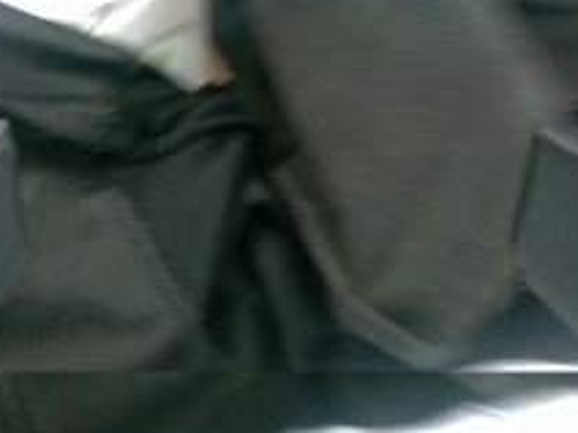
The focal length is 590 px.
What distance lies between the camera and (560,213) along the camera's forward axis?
91 mm

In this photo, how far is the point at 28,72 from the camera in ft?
0.684

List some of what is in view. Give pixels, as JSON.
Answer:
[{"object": "black cloth", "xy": [391, 123]}]

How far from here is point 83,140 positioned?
21.3 cm

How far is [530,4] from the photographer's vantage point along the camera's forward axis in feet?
0.749

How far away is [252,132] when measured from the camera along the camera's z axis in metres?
0.221

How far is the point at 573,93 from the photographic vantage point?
0.225 metres

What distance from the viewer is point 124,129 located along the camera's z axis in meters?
0.217

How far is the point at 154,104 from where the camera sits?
22.3cm
